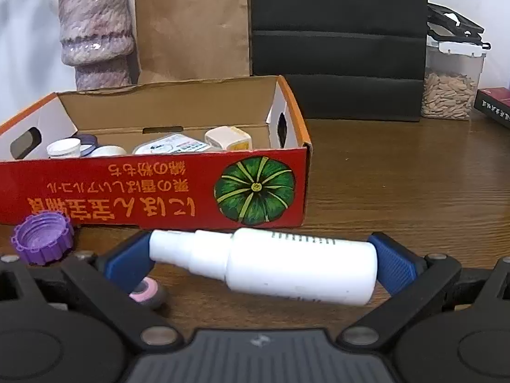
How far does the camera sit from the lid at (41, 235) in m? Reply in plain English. I'd say 0.223 m.
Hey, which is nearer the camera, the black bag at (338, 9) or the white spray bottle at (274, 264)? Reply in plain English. Going with the white spray bottle.
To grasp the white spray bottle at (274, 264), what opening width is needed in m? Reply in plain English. I'd say 0.024 m.
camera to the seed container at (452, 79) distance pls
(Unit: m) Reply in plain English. It's 0.461 m away.
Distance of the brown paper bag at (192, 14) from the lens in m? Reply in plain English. About 0.502 m from the camera.
